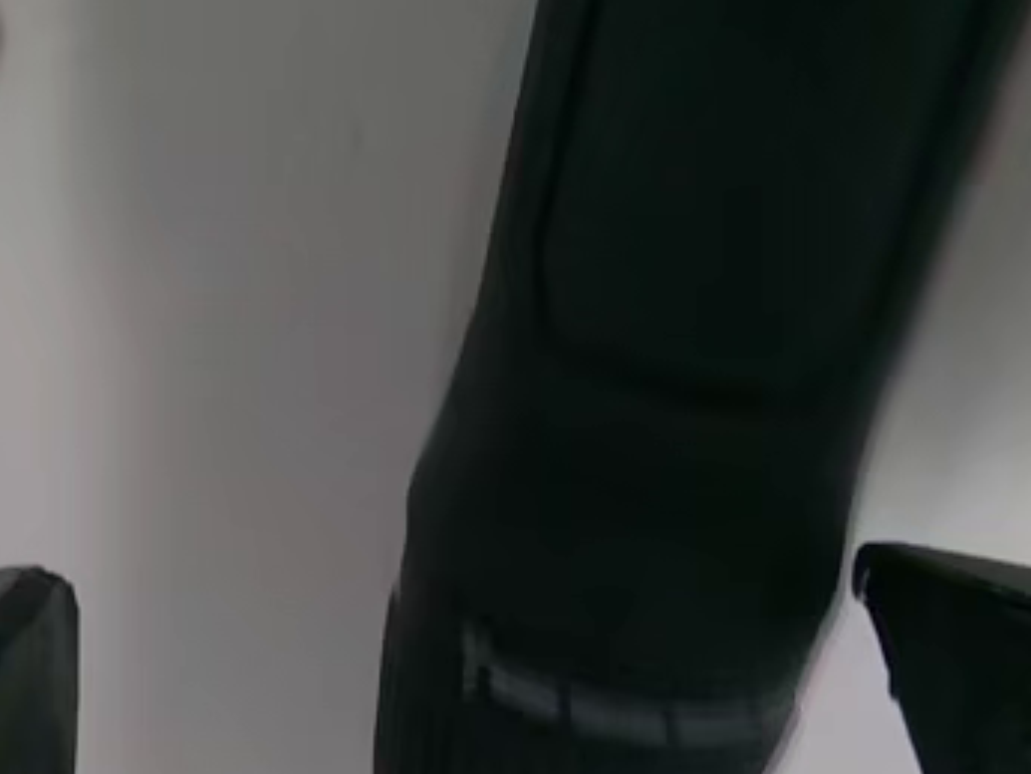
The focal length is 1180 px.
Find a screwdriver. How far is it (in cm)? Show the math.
Pixel: (649, 387)
Opposite edges: (443, 408), (845, 544)
Span in the image = sqrt((845 - 443)^2 + (544 - 408)^2) = 424 px
True span: about 3.5 cm
Depth = focal length * true span / span in the image = 1180 * 3.5 / 424 = 9.7 cm
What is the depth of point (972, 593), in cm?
8.6
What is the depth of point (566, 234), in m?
0.09
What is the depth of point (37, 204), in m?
0.14
